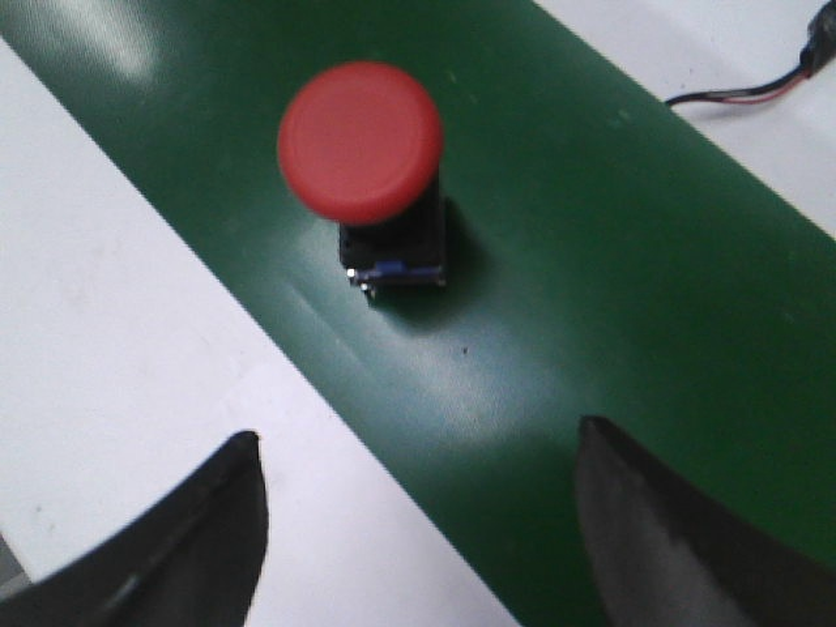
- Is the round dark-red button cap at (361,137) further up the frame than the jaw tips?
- Yes.
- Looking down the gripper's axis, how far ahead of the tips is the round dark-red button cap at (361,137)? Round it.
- 4 centimeters.
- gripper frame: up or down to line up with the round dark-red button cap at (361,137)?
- Up.
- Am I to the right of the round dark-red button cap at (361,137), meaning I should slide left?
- Yes.
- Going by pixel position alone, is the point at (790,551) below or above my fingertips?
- Below.
